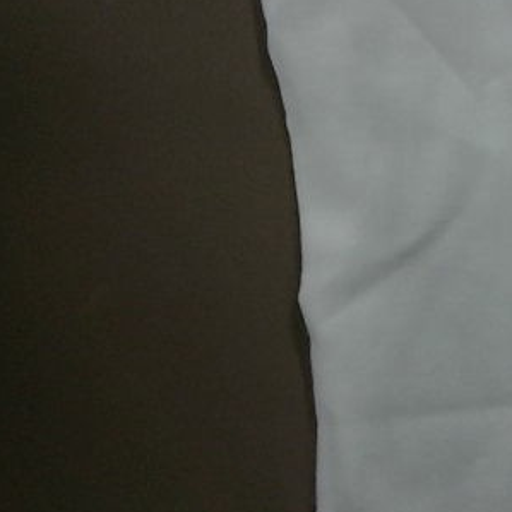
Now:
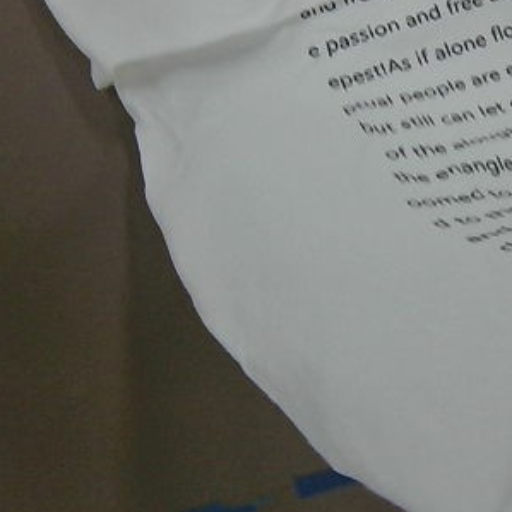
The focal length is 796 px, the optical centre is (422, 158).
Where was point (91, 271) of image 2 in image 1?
out of view
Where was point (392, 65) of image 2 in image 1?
out of view
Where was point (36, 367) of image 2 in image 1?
out of view
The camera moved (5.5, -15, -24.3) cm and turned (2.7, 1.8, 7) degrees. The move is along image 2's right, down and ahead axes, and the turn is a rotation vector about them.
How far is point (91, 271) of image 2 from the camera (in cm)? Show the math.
Same point in image 1: out of view, so can't triangulate
Depth by eye ≈ 38.5 cm
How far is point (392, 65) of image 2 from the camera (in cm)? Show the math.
Same point in image 1: out of view, so can't triangulate
Depth by eye ≈ 39.4 cm
